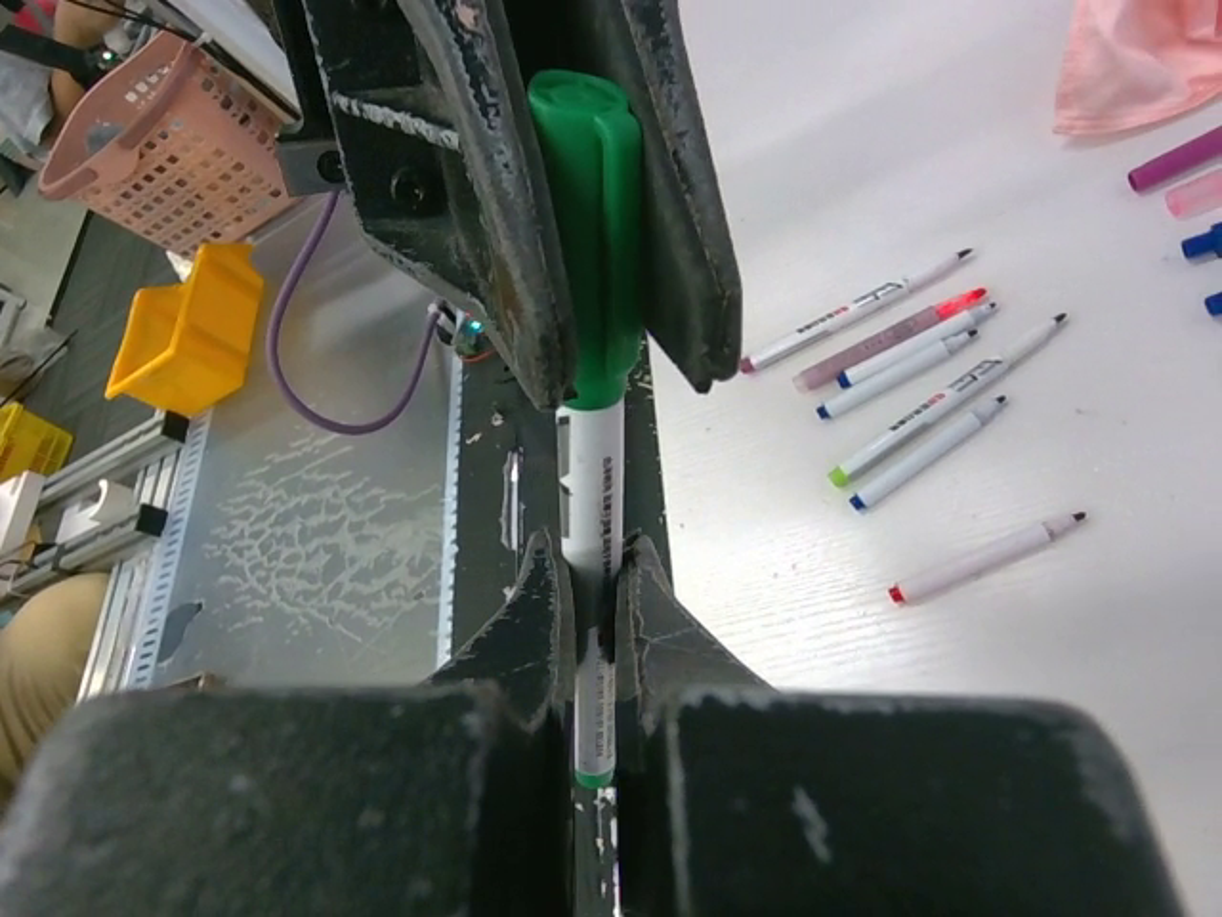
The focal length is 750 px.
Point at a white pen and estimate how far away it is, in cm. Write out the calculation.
Pixel: (978, 419)
Opposite edges: (854, 505), (1005, 398)
Size in pixels = √((1005 - 854)² + (505 - 398)²) = 185 px
Real size ≈ 8.6 cm
Distance = focal length · real size / size in pixels = 750 · 8.6 / 185 = 34.9 cm
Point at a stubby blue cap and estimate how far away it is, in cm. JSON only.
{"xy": [1198, 247], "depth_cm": 32.8}
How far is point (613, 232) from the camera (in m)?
0.086
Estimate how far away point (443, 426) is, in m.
0.562
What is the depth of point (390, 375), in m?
0.627
